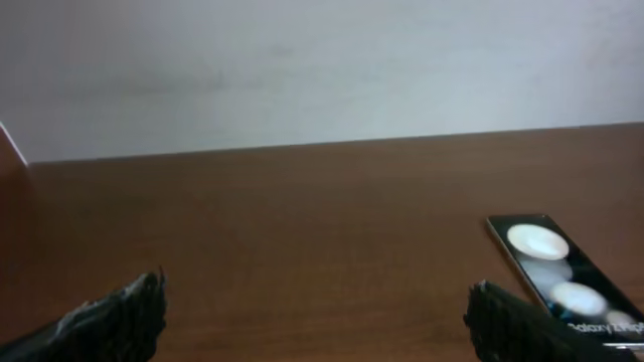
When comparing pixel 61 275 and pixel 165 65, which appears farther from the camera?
pixel 165 65

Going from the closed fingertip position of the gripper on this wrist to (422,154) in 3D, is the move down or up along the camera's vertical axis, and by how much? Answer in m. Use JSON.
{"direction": "up", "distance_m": 0.081}

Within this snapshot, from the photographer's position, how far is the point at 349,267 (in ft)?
1.11

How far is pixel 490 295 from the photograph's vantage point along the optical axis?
0.09 m

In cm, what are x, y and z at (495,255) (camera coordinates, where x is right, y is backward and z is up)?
(18.2, -34.2, -7.8)

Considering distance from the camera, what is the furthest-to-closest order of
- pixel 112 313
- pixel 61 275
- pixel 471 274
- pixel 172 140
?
1. pixel 172 140
2. pixel 61 275
3. pixel 471 274
4. pixel 112 313

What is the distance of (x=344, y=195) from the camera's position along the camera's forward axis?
0.46 m

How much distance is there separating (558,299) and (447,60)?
41.7cm

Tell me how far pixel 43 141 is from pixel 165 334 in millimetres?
537

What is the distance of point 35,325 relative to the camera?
299 mm

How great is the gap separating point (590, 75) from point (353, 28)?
1.437ft

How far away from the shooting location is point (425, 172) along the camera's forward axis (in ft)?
1.66

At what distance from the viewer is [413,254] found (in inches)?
13.86

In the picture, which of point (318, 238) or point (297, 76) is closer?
point (318, 238)

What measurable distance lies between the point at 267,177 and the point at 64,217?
287 millimetres

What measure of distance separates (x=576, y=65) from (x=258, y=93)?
564 mm

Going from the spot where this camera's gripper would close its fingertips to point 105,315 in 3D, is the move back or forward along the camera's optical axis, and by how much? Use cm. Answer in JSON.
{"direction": "back", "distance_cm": 2.6}

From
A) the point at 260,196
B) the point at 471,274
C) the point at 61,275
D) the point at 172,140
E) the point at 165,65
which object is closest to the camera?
the point at 471,274

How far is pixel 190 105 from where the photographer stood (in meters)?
0.58

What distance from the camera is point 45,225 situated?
17.23 inches

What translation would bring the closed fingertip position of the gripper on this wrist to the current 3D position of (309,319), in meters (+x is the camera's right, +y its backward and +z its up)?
(-0.011, -0.193, -0.088)

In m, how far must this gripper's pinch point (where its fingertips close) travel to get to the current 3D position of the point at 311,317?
0.21

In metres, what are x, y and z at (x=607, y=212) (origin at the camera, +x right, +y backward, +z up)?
(0.348, -0.394, -0.038)

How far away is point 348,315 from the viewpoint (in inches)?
11.44

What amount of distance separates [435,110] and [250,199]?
375 mm

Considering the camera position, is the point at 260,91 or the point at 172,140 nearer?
the point at 260,91

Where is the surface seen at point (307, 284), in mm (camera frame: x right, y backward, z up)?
(-15, -325, -102)
